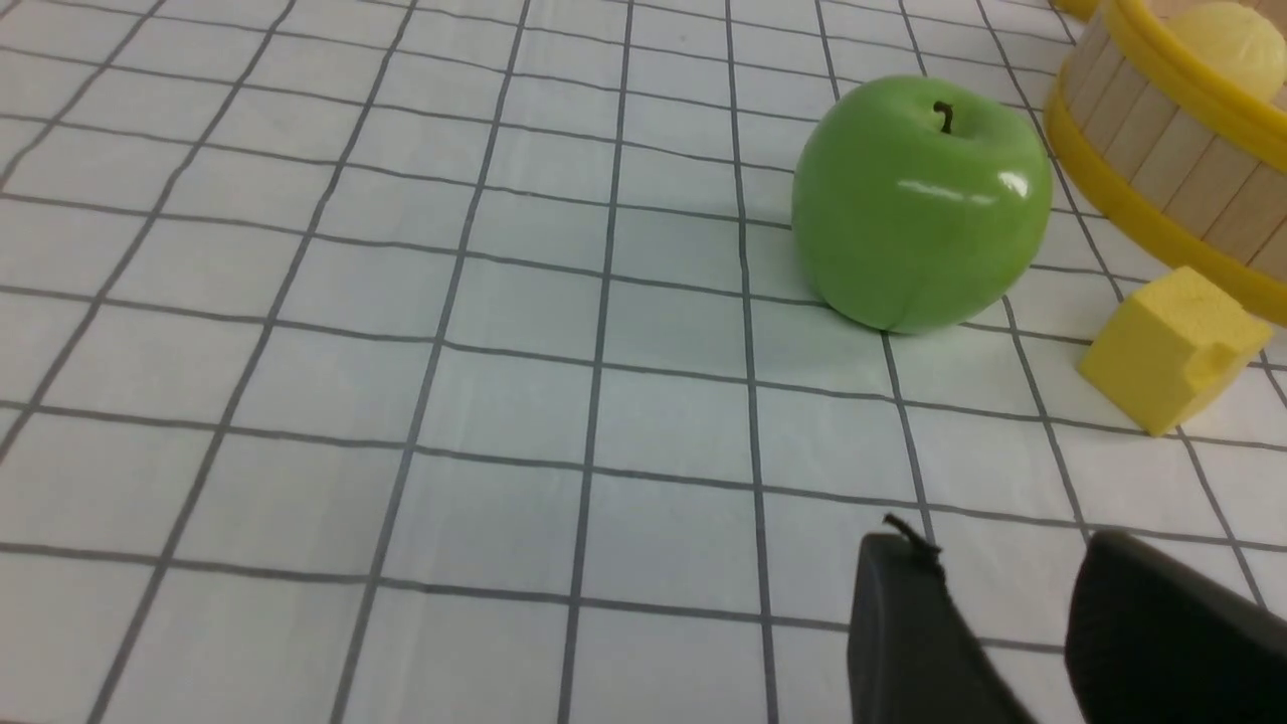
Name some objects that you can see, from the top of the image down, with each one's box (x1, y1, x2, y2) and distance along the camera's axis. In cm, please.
- round wooden basket: [1046, 0, 1287, 325], 34.7 cm
- green apple: [792, 76, 1052, 333], 26.4 cm
- yellow block: [1079, 267, 1273, 435], 28.2 cm

